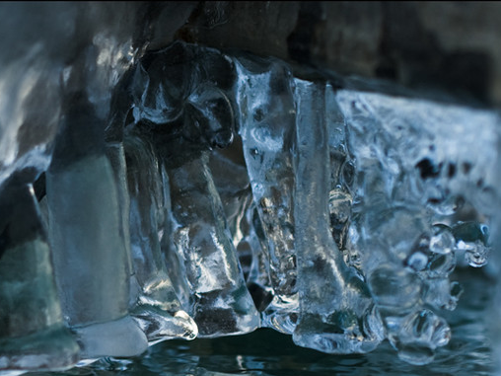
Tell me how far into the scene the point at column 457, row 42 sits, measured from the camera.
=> The depth is 28.3 inches.
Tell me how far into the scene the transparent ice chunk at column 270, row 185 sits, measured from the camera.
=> The depth is 34.4 inches.
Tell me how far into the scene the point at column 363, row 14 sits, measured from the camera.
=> The depth is 28.9 inches.
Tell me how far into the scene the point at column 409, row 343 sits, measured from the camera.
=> The depth is 32.5 inches.
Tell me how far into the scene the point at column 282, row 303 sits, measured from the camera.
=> The depth is 35.9 inches.
